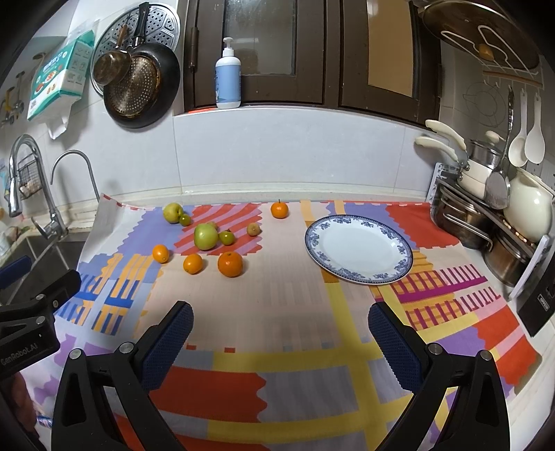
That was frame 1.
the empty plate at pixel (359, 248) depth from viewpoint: 40 centimetres
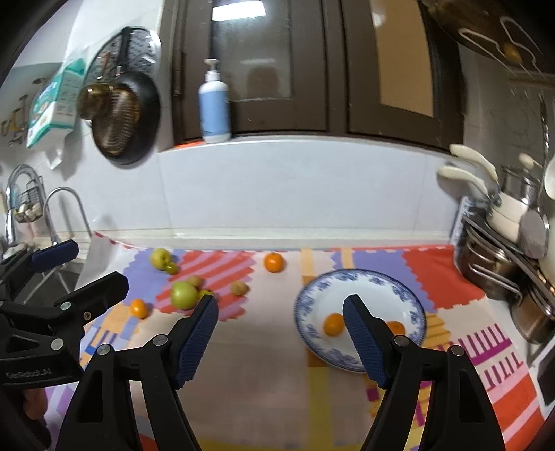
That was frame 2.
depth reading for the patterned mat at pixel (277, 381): 22 centimetres
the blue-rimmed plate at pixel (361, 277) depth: 38 centimetres
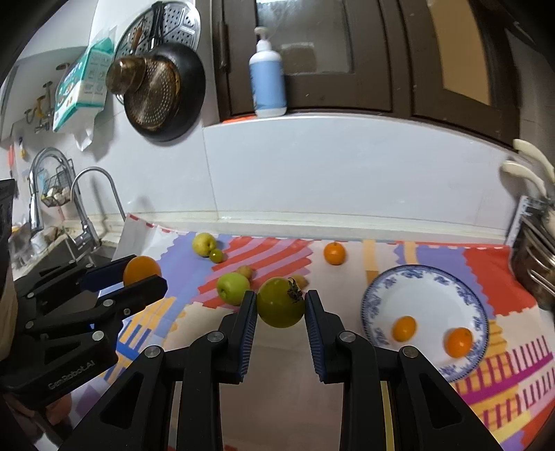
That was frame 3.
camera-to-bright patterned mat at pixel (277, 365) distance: 22 centimetres
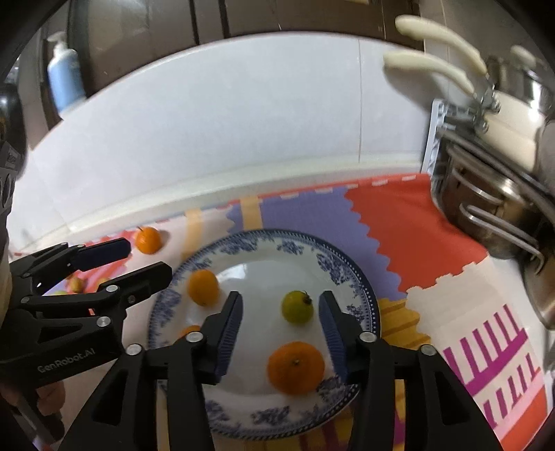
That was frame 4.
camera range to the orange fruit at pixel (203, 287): 19 centimetres
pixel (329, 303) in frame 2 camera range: 34 centimetres
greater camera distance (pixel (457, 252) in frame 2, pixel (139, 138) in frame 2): Pixel (457, 252) in frame 2
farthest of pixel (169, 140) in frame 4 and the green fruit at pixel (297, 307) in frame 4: Pixel (169, 140) in frame 4
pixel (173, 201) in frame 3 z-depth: 47 centimetres
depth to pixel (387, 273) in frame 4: 21 centimetres
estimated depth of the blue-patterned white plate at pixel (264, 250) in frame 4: 24 centimetres
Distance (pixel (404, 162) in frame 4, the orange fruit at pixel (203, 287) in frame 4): 35 centimetres
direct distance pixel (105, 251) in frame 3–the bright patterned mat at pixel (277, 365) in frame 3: 63 centimetres
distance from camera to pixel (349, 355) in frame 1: 22 centimetres
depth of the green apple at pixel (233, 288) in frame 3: 29 centimetres
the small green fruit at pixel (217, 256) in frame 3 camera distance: 39 centimetres
